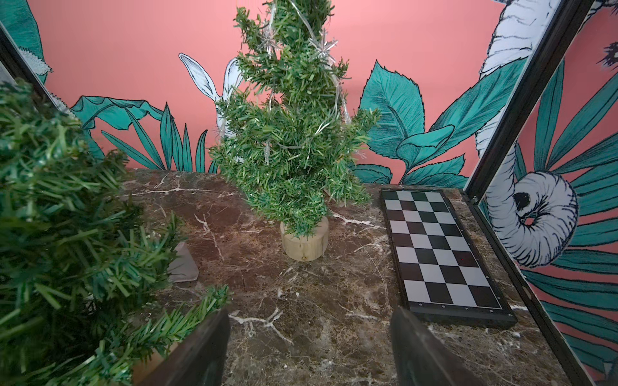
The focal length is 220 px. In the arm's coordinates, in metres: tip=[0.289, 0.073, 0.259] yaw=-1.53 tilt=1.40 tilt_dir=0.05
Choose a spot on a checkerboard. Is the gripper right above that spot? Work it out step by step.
Checkerboard: pixel (449, 290)
Going straight down, the gripper lands: below the image
Gap right in the image ≈ 0.213 m
Gap up in the image ≈ 0.145 m
Image right, in the arm's axes = (cos(yaw), sin(yaw)) = (cos(-1.53), sin(-1.53)) = (0.041, -0.999)
Image up, in the arm's axes = (-sin(yaw), cos(yaw)) = (0.999, 0.041)
Move = gap right · image right + gap up · image up = 0.213 · (0.041, -0.999) + 0.145 · (0.999, 0.041) = (0.154, -0.207) m
Goal = tip + move = (0.289, 0.073) + (0.154, -0.207) = (0.443, -0.134) m
Distance to move = √(0.154² + (-0.207)²) = 0.258 m
Lined up (within 0.02 m)? 0.258 ≥ 0.02, so no
